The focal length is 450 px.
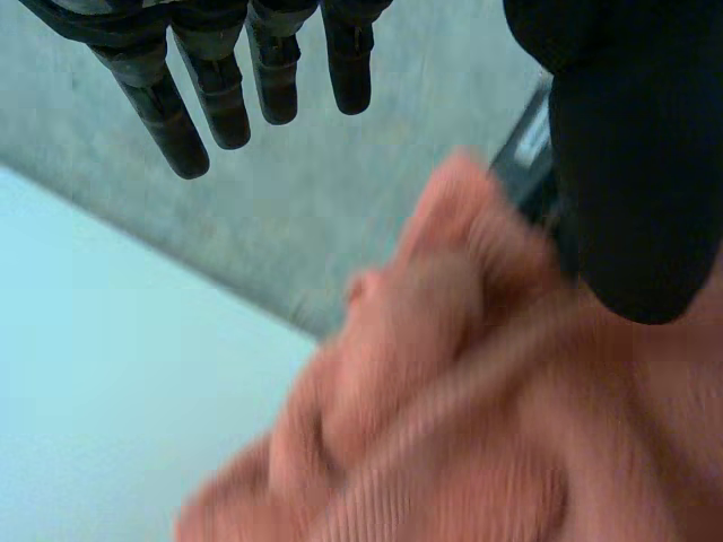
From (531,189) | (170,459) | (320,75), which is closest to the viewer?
(531,189)

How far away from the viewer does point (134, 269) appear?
1.580 feet

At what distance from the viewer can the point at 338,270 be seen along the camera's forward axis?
54.2 centimetres

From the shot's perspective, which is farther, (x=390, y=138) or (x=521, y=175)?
(x=390, y=138)

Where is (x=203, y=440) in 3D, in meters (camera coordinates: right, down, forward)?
(-0.152, 0.159, 0.421)

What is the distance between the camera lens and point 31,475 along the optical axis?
0.366m

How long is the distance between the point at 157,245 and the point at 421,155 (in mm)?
328

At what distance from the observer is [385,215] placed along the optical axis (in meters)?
0.524

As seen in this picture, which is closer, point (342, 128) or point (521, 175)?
point (521, 175)

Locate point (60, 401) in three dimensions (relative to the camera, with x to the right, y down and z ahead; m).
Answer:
(-0.276, 0.116, 0.401)

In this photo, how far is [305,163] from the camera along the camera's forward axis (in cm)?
50.3

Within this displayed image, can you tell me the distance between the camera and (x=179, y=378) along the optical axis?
445 mm

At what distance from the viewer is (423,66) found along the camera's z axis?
0.477 metres

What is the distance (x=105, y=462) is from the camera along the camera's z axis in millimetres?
390

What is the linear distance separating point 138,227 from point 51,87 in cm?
16.8

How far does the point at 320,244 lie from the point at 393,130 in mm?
156

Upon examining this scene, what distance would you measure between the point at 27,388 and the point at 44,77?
1.063 feet

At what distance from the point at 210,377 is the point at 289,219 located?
197 millimetres

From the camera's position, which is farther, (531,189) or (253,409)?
(253,409)

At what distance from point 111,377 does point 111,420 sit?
40 millimetres

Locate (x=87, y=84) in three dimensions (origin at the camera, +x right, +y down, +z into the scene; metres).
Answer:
(-0.295, -0.205, 0.472)

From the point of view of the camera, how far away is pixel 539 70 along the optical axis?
0.483 meters

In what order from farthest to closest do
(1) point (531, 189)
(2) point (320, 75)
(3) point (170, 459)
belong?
1. (2) point (320, 75)
2. (3) point (170, 459)
3. (1) point (531, 189)
